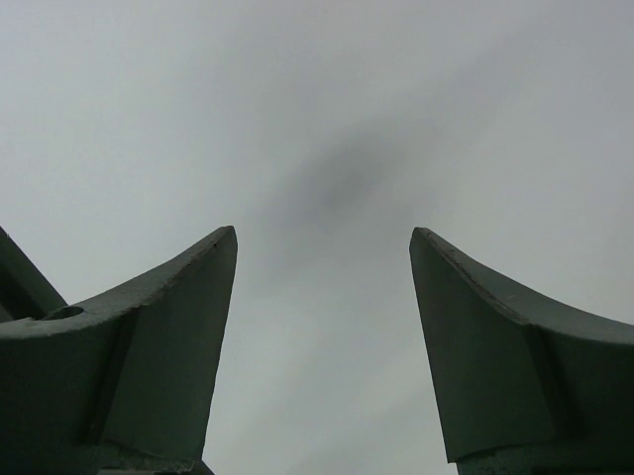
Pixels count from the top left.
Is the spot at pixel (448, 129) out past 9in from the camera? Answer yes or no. yes
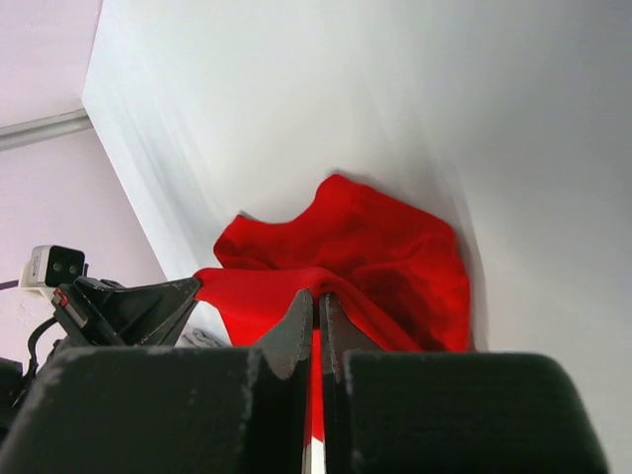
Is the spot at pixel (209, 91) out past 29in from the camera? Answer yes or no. no
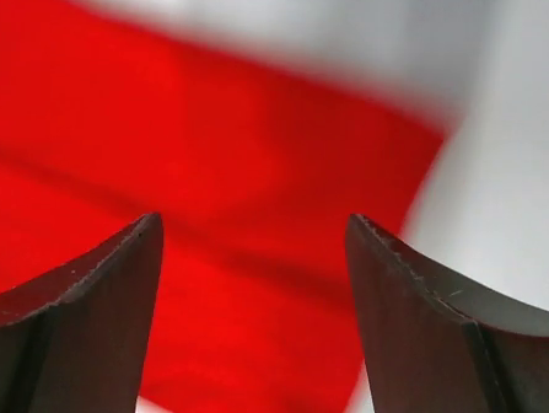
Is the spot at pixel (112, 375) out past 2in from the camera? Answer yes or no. yes
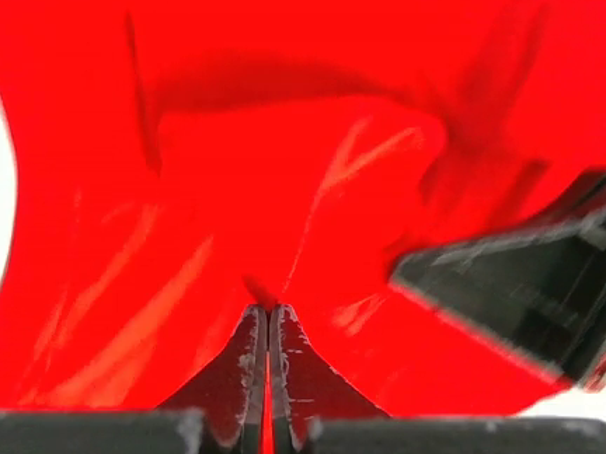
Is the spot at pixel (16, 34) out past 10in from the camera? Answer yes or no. no
